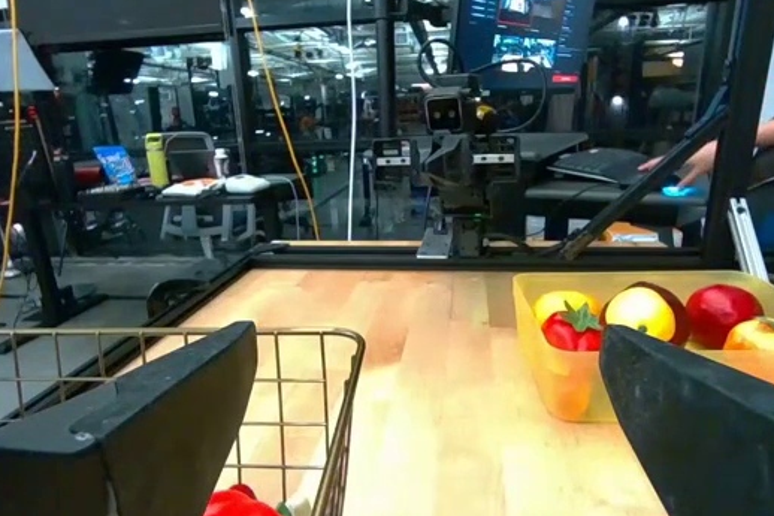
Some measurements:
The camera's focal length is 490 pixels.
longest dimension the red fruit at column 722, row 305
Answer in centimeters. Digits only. 5.4
